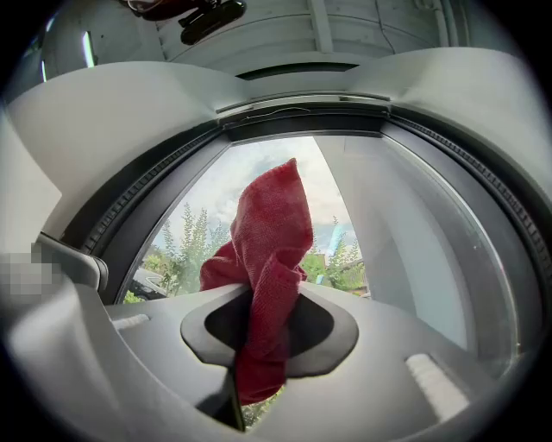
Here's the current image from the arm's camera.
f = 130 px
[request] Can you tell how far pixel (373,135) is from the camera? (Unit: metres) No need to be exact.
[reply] About 0.43 m
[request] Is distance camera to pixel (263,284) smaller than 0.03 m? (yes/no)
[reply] No
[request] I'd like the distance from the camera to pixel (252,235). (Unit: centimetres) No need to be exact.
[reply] About 9 cm
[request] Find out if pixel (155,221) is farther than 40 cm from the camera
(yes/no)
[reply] No
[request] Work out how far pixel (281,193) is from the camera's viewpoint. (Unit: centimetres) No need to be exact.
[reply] About 9 cm
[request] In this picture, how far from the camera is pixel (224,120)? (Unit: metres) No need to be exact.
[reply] About 0.44 m
